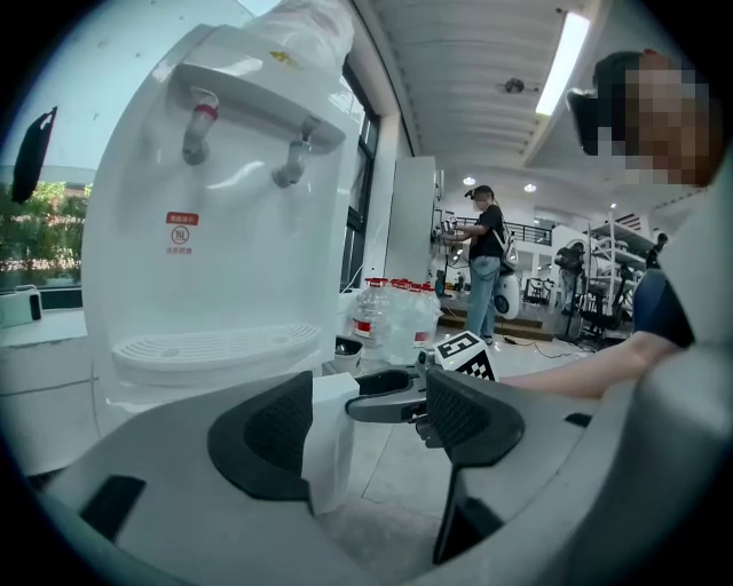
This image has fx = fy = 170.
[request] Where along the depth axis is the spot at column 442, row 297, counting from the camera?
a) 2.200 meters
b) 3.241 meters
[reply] b
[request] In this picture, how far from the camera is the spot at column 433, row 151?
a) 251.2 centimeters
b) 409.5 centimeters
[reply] a
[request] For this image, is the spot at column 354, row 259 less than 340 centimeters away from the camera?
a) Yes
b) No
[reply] a
